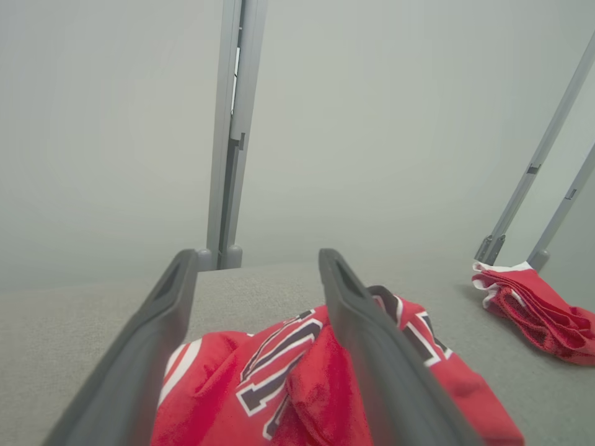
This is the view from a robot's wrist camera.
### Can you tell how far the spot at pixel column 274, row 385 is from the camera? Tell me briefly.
Looks like 148mm.

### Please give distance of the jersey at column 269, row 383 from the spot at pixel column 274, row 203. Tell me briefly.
Approximately 570mm.

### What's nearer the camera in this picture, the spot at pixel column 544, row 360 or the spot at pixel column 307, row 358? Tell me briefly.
The spot at pixel column 307, row 358 is the nearer one.

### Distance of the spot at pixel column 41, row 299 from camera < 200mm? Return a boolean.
False

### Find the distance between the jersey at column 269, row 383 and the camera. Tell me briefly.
It's roughly 148mm from the lens.

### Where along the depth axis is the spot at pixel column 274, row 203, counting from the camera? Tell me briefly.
It's roughly 702mm from the lens.

